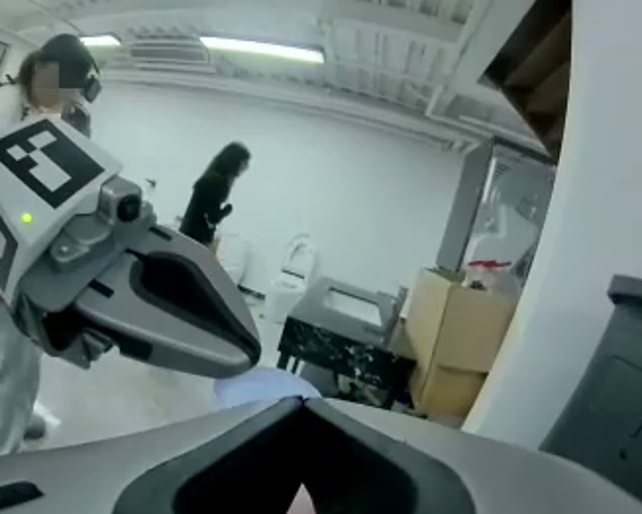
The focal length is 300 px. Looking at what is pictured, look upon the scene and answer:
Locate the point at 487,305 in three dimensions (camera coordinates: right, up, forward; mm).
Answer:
(534, -154, 883)

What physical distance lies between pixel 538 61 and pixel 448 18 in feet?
2.315

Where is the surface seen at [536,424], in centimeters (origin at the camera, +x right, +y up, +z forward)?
(70.2, -54.0, 77.4)

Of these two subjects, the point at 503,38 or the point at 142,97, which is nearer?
the point at 503,38

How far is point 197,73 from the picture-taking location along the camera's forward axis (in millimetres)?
3190

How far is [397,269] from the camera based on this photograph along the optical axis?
3420mm

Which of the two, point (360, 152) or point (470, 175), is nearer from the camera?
point (470, 175)

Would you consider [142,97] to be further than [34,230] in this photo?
Yes

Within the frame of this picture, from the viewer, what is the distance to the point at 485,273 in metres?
1.299

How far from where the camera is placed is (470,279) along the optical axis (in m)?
1.324

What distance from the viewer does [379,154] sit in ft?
11.015

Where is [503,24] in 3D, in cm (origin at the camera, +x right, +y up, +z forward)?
(109.2, 135.7, 133.2)

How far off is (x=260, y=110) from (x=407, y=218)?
2.261m

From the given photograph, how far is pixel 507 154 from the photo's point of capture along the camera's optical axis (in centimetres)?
153.9

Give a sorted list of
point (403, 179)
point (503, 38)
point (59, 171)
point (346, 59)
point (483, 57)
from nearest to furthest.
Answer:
point (59, 171)
point (503, 38)
point (483, 57)
point (346, 59)
point (403, 179)

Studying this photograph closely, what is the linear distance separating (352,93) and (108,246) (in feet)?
12.065

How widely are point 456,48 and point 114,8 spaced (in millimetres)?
3174

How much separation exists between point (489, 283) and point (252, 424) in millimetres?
1397

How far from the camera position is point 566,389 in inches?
29.70

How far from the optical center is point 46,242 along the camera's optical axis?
112mm

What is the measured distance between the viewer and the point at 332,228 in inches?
137.33

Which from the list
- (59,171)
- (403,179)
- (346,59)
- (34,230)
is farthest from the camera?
(403,179)

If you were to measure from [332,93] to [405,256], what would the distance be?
2073mm
